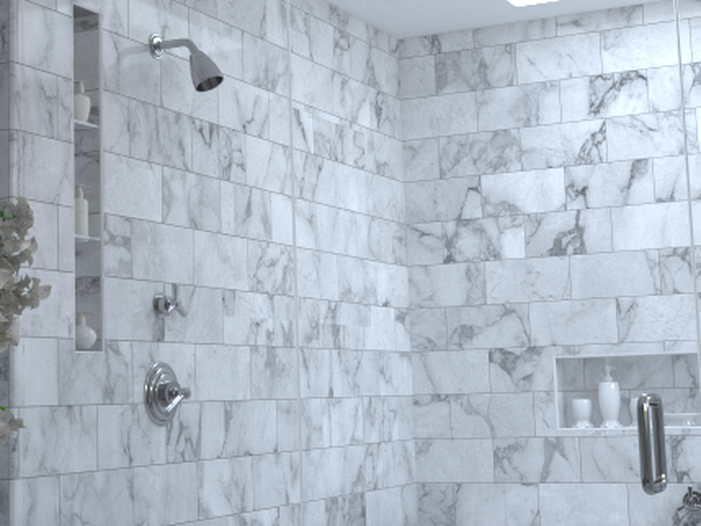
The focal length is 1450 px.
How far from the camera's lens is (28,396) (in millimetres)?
6148

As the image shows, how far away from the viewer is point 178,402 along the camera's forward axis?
20.0 feet

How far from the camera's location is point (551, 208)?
7.34 m

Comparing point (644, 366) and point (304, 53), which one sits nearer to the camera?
point (644, 366)

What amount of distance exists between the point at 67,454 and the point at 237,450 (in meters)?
0.73

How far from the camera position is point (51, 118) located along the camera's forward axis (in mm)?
6919

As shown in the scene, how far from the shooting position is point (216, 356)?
253 inches

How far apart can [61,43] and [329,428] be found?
2353 mm

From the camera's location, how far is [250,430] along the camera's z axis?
634 centimetres

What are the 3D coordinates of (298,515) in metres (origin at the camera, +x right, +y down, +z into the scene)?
(-0.23, 1.09, 6.32)

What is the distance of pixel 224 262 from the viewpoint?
22.0ft

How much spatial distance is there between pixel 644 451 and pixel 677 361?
169 inches

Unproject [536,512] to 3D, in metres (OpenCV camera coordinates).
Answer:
(0.84, 1.12, 6.67)

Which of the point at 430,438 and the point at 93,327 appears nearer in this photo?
the point at 93,327

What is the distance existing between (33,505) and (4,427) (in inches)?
127

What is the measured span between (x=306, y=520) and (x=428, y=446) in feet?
3.05

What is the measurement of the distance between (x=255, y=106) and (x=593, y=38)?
6.19ft

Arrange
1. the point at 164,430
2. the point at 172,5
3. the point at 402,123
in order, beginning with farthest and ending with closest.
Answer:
1. the point at 402,123
2. the point at 172,5
3. the point at 164,430

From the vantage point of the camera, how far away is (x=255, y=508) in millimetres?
6189

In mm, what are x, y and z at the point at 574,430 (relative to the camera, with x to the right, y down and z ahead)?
(1025, 766, 6755)

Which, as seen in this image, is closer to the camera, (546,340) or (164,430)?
(164,430)

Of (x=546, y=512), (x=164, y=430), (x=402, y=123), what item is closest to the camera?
(x=164, y=430)

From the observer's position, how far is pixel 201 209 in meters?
6.81
